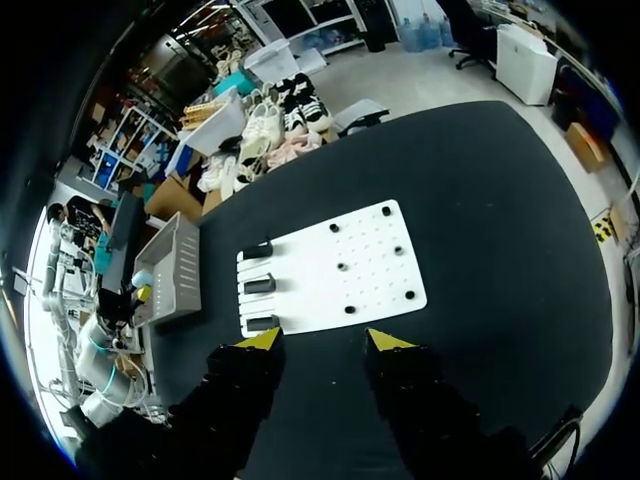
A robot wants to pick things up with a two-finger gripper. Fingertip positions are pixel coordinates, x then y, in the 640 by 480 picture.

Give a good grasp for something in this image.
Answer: [[264, 275], [266, 300]]

